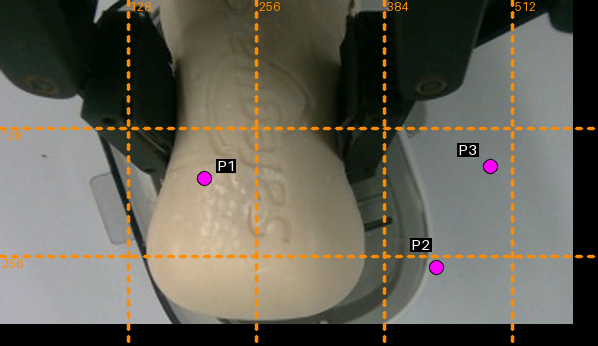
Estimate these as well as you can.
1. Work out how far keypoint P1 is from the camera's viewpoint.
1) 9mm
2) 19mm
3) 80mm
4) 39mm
3
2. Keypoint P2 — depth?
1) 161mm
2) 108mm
1
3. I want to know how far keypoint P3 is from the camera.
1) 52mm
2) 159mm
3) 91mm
2
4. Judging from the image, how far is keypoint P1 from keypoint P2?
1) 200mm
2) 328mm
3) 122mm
3
